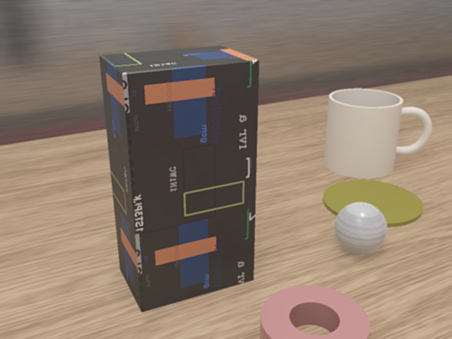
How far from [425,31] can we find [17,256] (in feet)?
3.024

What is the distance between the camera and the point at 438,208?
1.664 ft

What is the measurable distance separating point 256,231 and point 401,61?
0.724 meters

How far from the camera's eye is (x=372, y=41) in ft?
3.264

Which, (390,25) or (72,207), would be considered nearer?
(72,207)

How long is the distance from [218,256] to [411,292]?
147 millimetres

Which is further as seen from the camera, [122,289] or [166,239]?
[122,289]

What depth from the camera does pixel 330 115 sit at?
1.900ft

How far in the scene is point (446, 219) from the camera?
0.487 metres

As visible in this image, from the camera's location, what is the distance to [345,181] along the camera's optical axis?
1.821 ft

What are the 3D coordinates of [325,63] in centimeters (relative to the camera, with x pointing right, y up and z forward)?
(18.4, 19.7, 95.9)

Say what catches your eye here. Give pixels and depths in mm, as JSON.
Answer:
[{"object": "mug", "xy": [368, 132], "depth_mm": 552}, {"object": "coaster", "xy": [378, 195], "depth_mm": 525}]

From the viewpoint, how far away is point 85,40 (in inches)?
29.18

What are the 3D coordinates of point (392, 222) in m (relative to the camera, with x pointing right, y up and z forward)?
(0.152, -0.049, 0.473)

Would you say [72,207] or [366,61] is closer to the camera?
[72,207]

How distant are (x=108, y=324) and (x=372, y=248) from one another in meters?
0.212

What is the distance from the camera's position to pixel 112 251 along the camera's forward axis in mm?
436

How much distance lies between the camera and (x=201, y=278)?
1.229 ft
